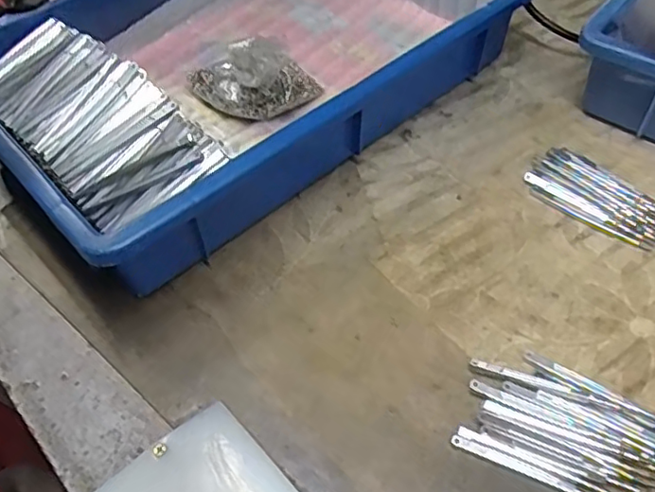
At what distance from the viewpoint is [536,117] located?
50.9cm

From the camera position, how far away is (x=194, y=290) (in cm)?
41.5

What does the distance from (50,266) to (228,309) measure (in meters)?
0.13

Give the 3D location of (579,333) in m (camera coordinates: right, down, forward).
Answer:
(0.161, 0.056, 0.388)

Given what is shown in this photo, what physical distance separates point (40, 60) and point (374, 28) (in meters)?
0.29

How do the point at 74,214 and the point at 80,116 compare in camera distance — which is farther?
the point at 80,116

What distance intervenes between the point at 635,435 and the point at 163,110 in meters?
0.35

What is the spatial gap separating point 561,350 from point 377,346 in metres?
0.12

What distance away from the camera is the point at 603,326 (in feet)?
1.28

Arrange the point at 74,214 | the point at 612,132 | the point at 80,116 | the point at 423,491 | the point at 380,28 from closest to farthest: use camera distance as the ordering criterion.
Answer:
1. the point at 423,491
2. the point at 74,214
3. the point at 80,116
4. the point at 612,132
5. the point at 380,28

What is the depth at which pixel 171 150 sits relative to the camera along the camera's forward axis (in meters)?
0.38

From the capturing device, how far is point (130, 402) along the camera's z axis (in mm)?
368

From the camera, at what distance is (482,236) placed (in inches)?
17.29

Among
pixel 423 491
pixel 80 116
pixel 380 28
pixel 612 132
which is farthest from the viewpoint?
pixel 380 28

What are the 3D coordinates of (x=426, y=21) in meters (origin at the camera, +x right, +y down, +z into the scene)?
(0.095, -0.216, 0.586)

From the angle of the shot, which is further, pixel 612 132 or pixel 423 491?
pixel 612 132

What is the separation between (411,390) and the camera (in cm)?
36.8

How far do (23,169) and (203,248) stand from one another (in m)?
0.13

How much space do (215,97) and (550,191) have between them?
275 mm

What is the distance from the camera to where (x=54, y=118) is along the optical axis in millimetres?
424

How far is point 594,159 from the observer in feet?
1.56

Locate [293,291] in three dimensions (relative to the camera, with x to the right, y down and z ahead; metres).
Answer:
(-0.023, 0.031, 0.416)

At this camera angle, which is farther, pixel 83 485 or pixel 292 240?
pixel 292 240
